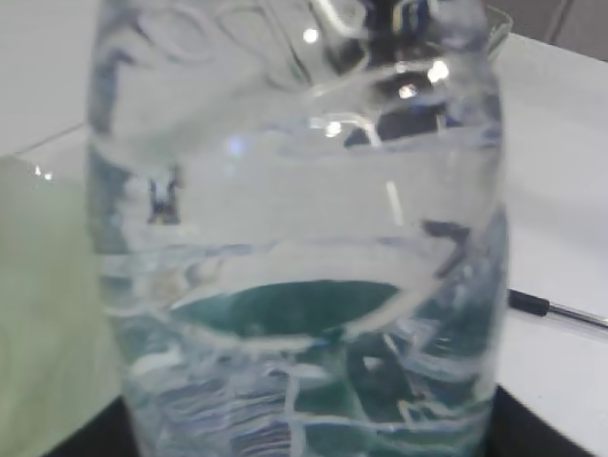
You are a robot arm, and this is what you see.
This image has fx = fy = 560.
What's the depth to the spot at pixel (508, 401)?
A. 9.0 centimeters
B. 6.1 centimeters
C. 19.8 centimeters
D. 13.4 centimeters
A.
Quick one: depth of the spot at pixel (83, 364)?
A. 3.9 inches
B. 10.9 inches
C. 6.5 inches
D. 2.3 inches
B.
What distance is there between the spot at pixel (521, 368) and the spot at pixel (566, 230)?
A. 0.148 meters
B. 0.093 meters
A.
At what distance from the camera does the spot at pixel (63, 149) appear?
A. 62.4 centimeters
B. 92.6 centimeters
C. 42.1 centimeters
C.
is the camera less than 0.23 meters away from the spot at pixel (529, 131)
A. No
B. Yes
A.
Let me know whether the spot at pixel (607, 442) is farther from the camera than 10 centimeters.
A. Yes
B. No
A.
